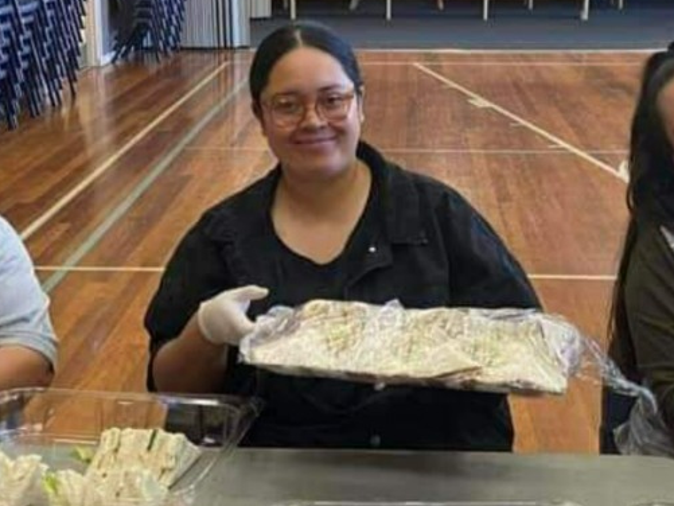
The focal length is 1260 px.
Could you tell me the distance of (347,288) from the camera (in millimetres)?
1809

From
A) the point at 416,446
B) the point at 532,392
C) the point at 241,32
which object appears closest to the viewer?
the point at 532,392

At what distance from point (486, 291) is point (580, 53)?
9.40m

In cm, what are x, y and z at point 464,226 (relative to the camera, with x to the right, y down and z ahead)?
(19, -4, 186)

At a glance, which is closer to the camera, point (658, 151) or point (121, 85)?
point (658, 151)

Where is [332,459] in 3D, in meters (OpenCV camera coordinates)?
(0.00, 0.25, 1.53)

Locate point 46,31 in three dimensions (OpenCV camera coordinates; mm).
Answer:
(-1905, -1449, 8268)

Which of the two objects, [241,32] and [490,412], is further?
[241,32]

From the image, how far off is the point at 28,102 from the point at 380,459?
7.09 m

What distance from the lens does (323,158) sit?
181cm

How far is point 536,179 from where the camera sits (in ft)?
19.9

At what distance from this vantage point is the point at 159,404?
161 cm

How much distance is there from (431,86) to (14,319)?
24.4 feet

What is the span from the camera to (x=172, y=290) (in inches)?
74.6

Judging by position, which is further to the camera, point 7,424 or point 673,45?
point 673,45

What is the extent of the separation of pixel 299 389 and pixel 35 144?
5.72 meters

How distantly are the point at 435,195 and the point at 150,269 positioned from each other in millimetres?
2915

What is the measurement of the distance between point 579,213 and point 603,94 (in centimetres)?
348

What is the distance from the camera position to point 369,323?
5.11ft

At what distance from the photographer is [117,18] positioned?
1105 cm

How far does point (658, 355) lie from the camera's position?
1795mm

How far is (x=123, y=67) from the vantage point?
1057cm

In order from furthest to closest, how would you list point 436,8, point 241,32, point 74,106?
1. point 436,8
2. point 241,32
3. point 74,106
